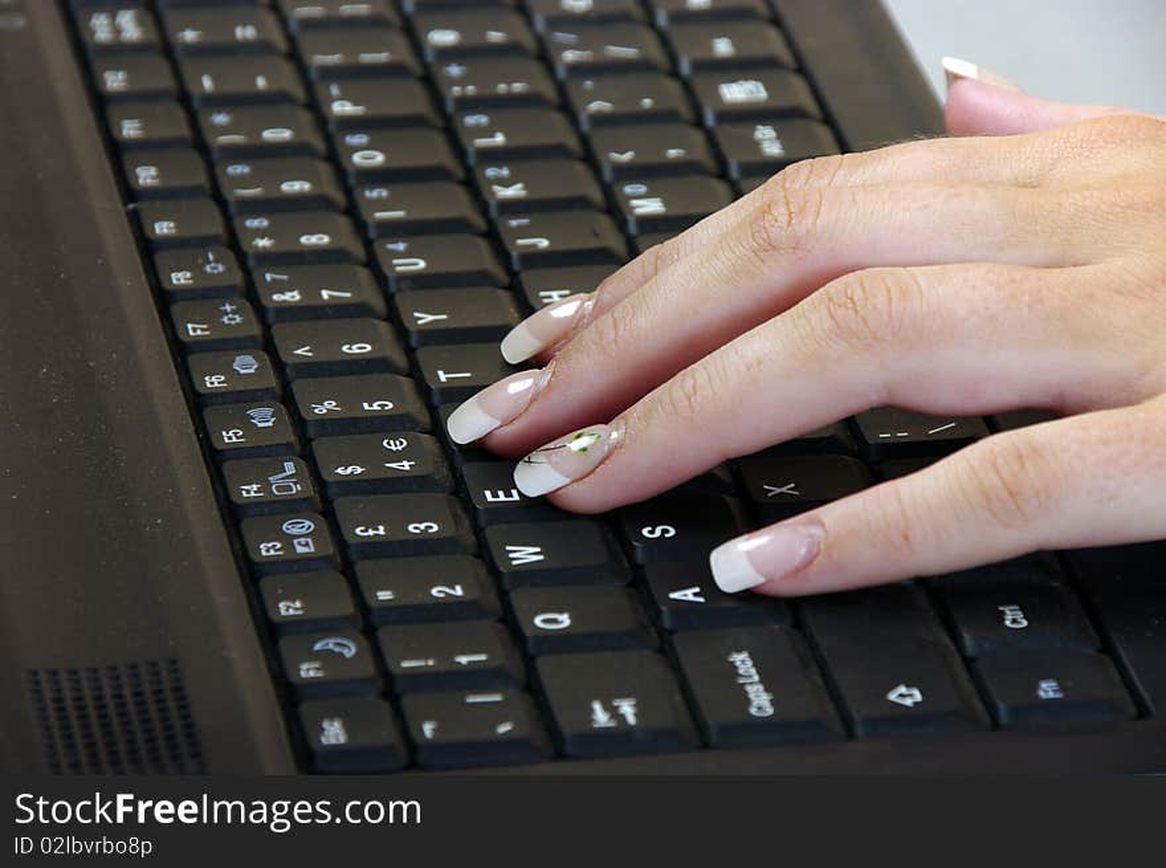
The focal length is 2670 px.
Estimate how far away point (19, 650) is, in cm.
34.2
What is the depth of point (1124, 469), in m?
0.353
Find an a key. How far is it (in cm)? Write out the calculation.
Position in the image: (892, 663)
Opposite edges: (816, 596), (971, 729)
Size in the image = sqrt((971 - 816)^2 + (729 - 596)^2) = 204 px
Actual size ≈ 2.7 cm
Depth = focal length * actual size / size in the image = 2670 * 2.7 / 204 = 35.3 cm
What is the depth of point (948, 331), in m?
0.366
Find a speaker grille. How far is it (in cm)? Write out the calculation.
Position in the image: (115, 720)
Opposite edges: (32, 706), (196, 732)
Size in the image = sqrt((196 - 32)^2 + (732 - 706)^2) = 166 px
Actual size ≈ 2.1 cm
Depth = focal length * actual size / size in the image = 2670 * 2.1 / 166 = 33.8 cm
